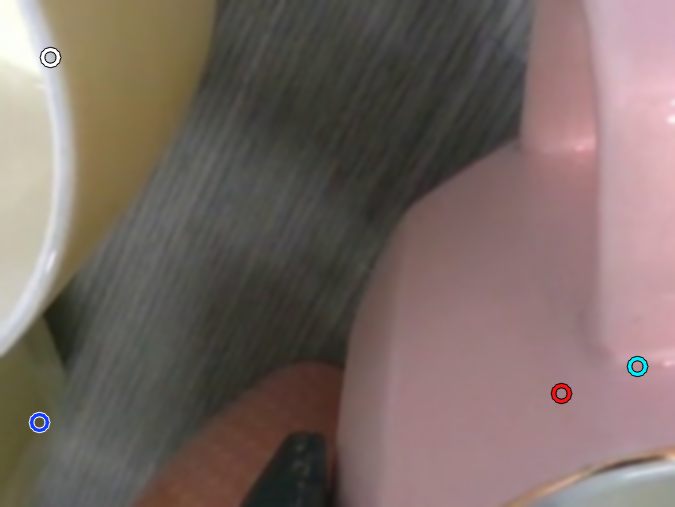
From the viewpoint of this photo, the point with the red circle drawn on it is 3.7 inches away.
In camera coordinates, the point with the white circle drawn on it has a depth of 3.9 inches.
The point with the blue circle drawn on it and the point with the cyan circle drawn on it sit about 6.0 inches from each other.
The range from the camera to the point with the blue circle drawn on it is 8.3 inches.
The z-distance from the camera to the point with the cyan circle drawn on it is 3.7 inches.
